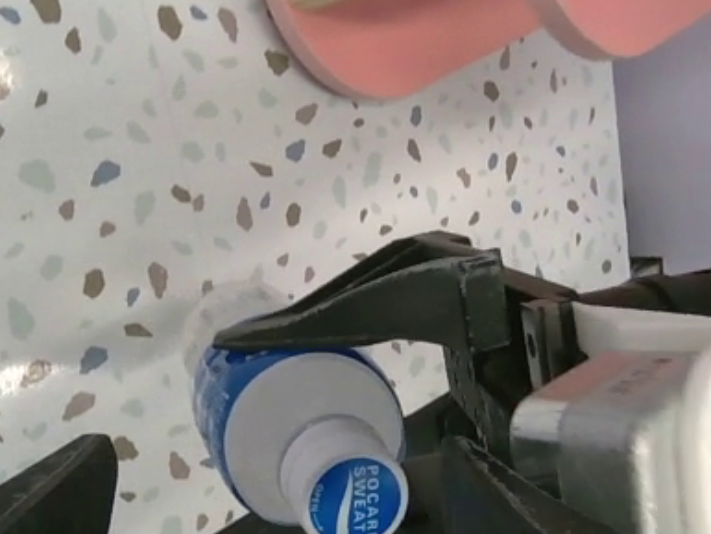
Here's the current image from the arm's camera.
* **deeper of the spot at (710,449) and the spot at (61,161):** spot at (61,161)
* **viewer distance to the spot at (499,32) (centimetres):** 58.1
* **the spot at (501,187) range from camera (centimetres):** 63.7
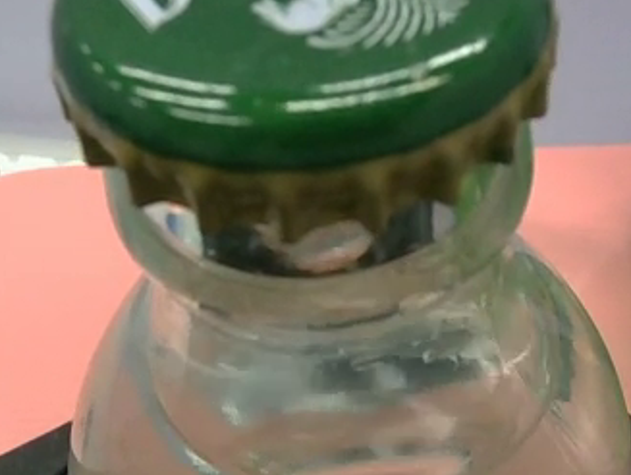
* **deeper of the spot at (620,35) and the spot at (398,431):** spot at (620,35)
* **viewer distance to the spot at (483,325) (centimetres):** 7.7
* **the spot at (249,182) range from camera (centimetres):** 5.5
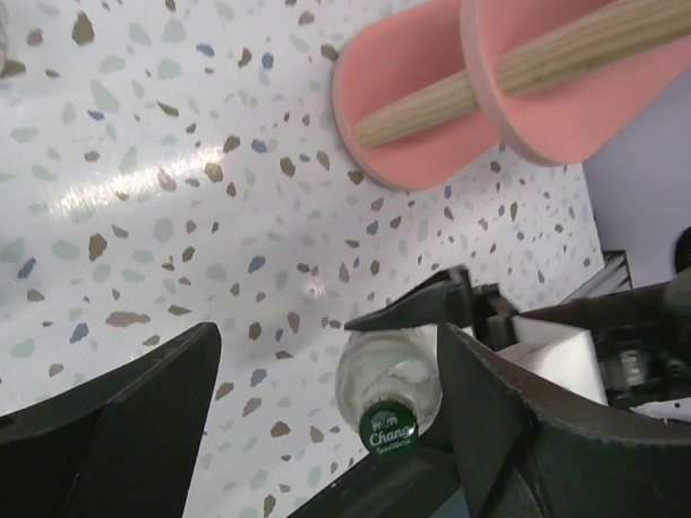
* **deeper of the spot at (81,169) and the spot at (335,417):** spot at (335,417)
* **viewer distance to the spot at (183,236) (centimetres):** 37.1
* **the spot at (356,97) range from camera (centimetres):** 42.9
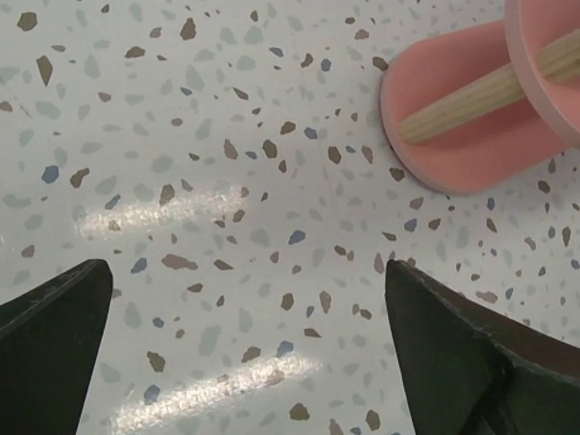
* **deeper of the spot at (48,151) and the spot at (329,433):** spot at (329,433)
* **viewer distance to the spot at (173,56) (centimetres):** 45.0
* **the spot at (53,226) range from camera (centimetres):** 38.7
